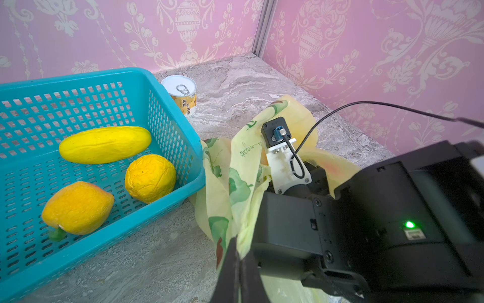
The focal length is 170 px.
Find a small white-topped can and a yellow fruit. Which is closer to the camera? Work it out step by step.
Small white-topped can: at (180, 86), depth ~ 37.9 cm
Yellow fruit: at (101, 145), depth ~ 26.7 cm
Comparison: 26.7 < 37.9
Closer: yellow fruit
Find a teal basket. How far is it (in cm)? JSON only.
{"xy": [51, 108], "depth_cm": 26.6}
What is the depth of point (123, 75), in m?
0.301
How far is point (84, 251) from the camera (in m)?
0.145
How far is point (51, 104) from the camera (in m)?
0.264
